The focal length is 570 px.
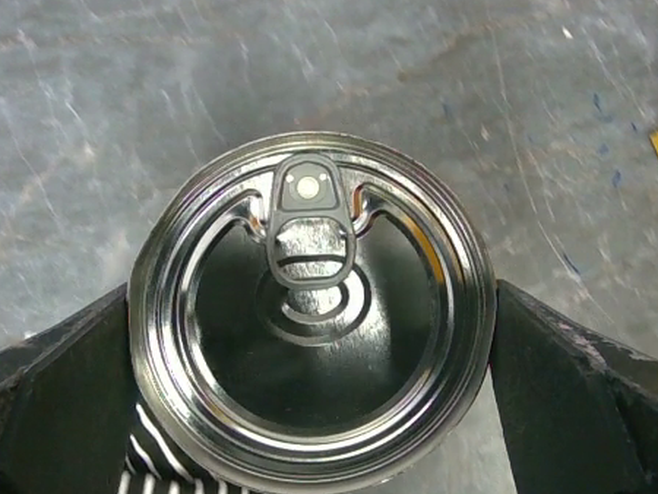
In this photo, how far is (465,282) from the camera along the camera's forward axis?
0.135 metres

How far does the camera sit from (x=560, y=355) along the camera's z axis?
0.099m

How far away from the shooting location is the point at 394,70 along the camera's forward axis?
244 millimetres

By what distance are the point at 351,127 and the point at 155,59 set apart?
90mm

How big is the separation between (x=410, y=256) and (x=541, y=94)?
0.147 m

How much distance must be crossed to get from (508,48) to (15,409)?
9.14 inches

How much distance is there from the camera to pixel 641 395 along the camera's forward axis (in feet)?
0.251

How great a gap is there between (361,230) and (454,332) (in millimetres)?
32

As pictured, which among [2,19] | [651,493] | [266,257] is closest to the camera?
[651,493]

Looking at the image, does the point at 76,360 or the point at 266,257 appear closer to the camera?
the point at 76,360

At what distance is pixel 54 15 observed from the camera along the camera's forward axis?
24.1cm

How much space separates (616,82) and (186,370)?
22.0 centimetres

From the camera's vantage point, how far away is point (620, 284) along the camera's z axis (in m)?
0.247

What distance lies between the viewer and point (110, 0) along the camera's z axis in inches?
9.50

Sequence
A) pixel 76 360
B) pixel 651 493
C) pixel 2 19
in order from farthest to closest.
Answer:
pixel 2 19 > pixel 76 360 > pixel 651 493

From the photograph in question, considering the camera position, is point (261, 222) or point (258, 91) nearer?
point (261, 222)

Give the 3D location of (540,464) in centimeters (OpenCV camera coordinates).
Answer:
(4.0, 4.1, 10.9)

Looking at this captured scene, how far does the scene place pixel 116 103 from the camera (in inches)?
9.54

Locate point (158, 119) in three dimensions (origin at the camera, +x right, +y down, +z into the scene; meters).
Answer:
(-0.073, -0.055, 0.243)

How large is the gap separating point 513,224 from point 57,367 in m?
0.199

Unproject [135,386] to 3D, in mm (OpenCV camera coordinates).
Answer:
(-43, 31, 129)

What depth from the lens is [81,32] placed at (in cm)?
24.2
